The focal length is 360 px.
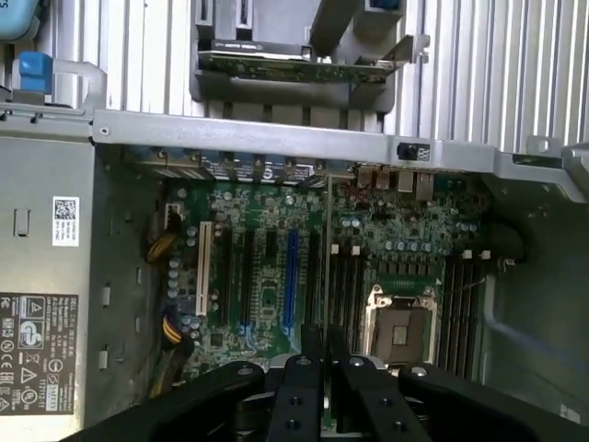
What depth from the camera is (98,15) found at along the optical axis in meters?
0.340

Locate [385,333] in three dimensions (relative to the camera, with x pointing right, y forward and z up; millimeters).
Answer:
(92, 365, -110)

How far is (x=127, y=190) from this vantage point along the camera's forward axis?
24.1 centimetres

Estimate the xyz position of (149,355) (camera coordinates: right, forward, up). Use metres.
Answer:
(-0.129, 0.322, -0.117)

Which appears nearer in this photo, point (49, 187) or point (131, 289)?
point (49, 187)

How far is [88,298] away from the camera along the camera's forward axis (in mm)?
191

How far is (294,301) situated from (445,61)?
0.303m

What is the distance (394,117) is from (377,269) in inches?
6.36

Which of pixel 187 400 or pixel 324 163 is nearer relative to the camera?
pixel 187 400

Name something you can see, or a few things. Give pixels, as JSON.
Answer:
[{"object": "ram", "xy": [328, 249]}]

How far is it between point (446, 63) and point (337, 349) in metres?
0.376

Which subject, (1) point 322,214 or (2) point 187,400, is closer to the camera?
(2) point 187,400

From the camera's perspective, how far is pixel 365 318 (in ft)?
1.189

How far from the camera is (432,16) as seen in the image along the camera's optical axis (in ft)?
1.265

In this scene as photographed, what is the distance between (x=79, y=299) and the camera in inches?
7.47

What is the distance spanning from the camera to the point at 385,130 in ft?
1.255

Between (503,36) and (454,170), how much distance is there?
0.289 metres

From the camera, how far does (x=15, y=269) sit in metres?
0.184
